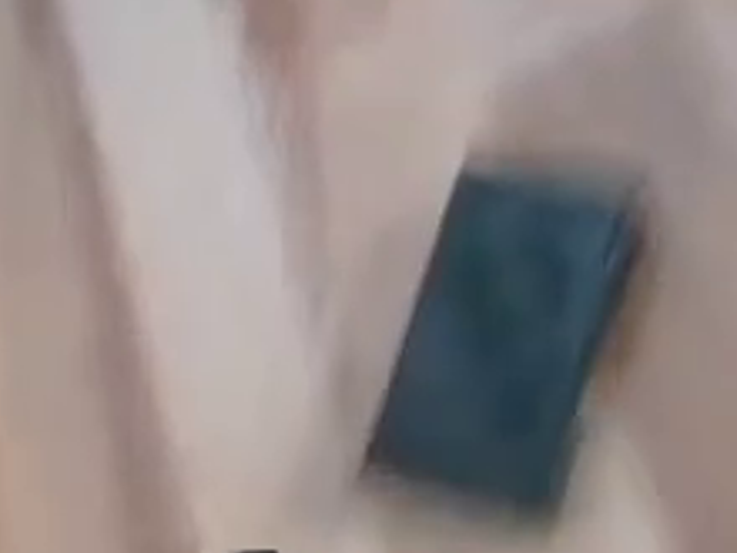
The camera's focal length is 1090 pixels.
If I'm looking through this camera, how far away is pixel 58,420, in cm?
Roughly 24 cm
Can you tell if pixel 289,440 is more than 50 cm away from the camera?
Nope
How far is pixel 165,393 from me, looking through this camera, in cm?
Roughly 23 cm
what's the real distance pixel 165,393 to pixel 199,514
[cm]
Roughly 3 cm
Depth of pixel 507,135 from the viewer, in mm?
Roughly 220 mm
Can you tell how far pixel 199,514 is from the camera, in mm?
Roughly 220 mm
